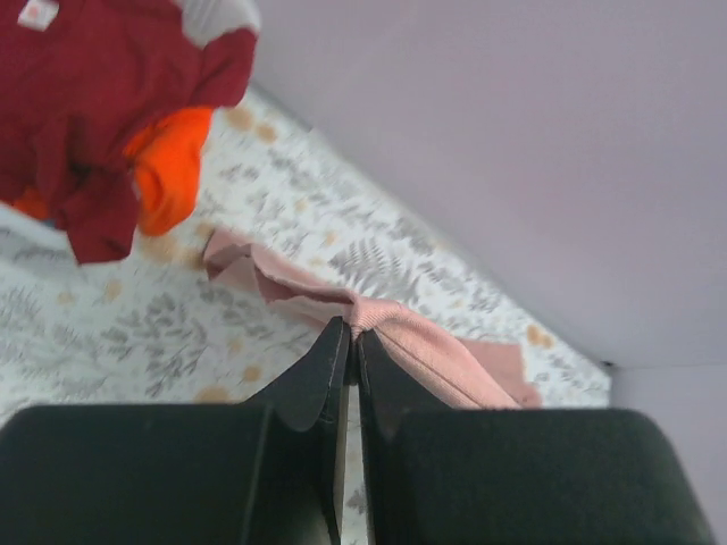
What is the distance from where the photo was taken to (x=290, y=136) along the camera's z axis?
608 mm

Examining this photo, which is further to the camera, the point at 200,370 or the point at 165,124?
the point at 200,370

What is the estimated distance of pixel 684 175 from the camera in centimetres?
49.9

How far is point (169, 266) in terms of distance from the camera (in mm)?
481

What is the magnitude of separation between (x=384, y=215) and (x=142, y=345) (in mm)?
378

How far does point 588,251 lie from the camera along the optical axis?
0.659m

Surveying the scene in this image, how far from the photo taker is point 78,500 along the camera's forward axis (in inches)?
1.18

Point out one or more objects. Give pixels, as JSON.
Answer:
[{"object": "pinched fabric", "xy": [391, 329]}]

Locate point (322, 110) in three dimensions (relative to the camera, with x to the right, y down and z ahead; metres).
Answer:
(-0.044, -0.227, 0.607)

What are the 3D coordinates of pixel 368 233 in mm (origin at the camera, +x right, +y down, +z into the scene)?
(20, -63, 645)

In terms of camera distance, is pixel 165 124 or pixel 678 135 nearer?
pixel 165 124

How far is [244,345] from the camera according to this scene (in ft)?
1.663

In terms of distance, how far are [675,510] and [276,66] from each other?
62.4 cm

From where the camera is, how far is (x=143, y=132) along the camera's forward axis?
0.391m

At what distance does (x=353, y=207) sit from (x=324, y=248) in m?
0.085

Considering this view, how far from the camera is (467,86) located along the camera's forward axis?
0.501m

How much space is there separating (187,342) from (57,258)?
0.148 meters

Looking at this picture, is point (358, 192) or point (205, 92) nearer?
point (205, 92)
